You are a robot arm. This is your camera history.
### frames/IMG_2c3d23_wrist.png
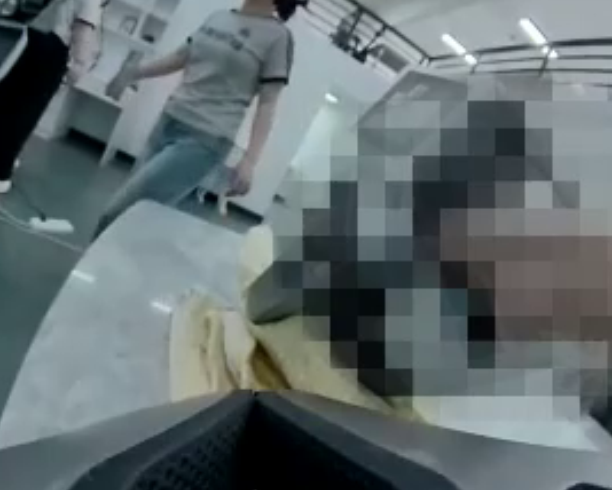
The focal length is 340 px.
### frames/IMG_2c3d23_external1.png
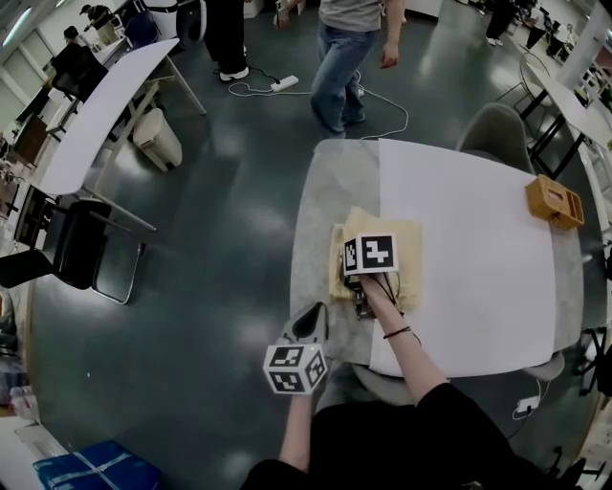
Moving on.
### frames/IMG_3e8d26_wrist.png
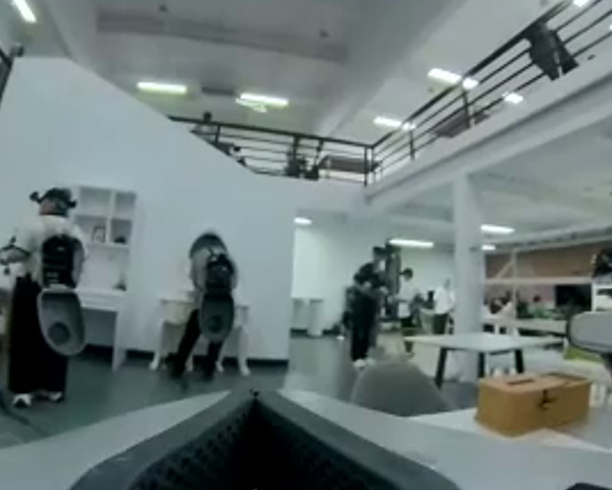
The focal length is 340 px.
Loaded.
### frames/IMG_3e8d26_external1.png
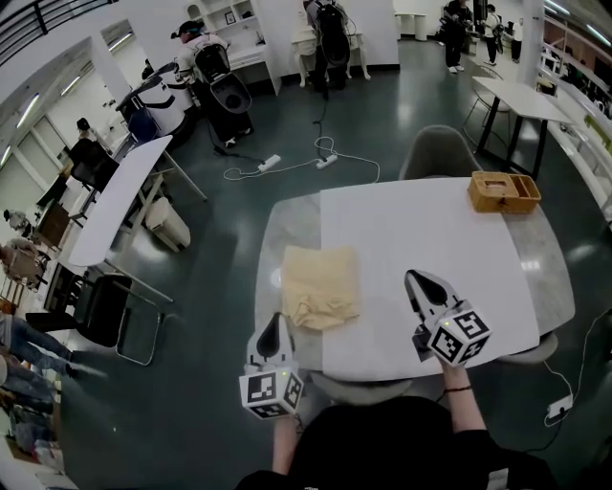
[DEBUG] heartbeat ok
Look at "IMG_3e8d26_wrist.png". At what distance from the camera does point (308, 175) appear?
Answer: approximately 642 cm
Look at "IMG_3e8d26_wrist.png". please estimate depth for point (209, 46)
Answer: approximately 663 cm
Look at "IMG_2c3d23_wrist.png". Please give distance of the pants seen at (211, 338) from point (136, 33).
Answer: approximately 377 cm
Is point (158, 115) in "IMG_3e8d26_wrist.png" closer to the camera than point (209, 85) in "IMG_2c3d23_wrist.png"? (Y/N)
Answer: N
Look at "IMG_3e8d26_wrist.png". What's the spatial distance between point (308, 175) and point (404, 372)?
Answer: approximately 559 cm
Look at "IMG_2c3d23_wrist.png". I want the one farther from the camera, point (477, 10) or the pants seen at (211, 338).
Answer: point (477, 10)
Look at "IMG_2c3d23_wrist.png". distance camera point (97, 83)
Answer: approximately 269 cm
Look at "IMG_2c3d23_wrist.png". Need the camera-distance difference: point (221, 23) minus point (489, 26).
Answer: approximately -499 cm
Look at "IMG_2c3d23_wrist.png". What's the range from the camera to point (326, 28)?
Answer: approximately 535 cm
